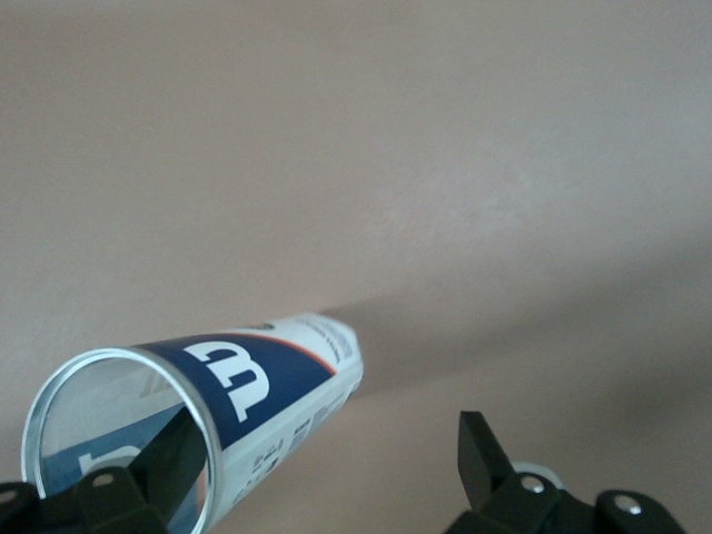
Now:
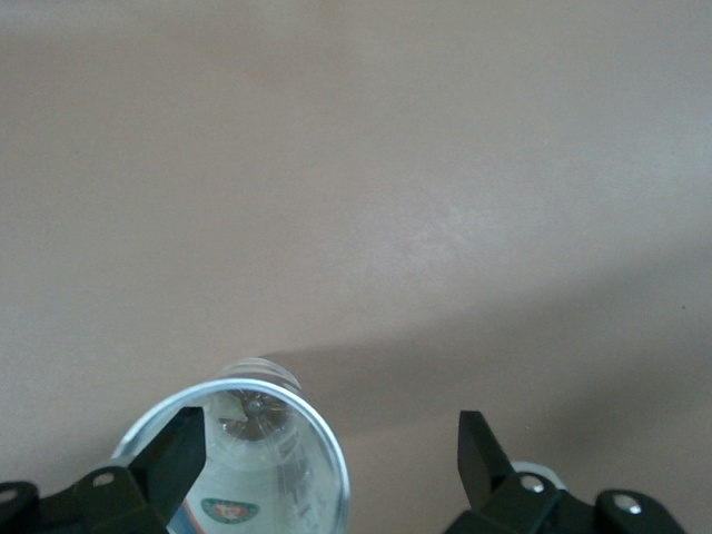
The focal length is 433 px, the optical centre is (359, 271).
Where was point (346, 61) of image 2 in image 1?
[412, 20]
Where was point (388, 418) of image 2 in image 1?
[455, 384]
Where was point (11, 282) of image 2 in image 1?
[100, 250]
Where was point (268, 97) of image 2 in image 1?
[334, 61]
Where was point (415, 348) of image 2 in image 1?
[482, 316]
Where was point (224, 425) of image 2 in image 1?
hidden
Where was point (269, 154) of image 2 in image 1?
[336, 120]
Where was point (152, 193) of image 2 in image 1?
[224, 162]
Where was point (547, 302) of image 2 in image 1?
[619, 270]
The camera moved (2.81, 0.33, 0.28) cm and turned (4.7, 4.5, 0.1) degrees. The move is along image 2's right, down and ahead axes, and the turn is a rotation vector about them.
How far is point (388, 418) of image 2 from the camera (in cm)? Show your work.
Match in image 1: (455, 384)
Lens distortion: small
Corrected for the turn = (455, 384) rotated by (-4.7, -4.5, -0.1) degrees = (422, 421)
Parallax in x = 422 − 388 = 34 px
Pixels from centre = 422 − 359 = 63 px
Depth = (focal length × move right − pixels from centre × move ahead) / parallax = (433 × 2.81 − 63 × 0.28) / 34 = (1216.73 − 17.64) / 34 = 1199.09 / 34 = 35.3 cm
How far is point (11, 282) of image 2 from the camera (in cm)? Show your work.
Match in image 1: (100, 250)
Lens distortion: small
Corrected for the turn = (100, 250) rotated by (-4.7, -4.5, -0.1) degrees = (52, 286)
Parallax in x = 52 − 11 = 41 px
Pixels from centre = 52 − 359 = -307 px
Depth = (focal length × move right − pixels from centre × move ahead) / parallax = (433 × 2.81 − (-307) × 0.28) / 41 = (1216.73 − (-85.96)) / 41 = 1302.69 / 41 = 31.8 cm
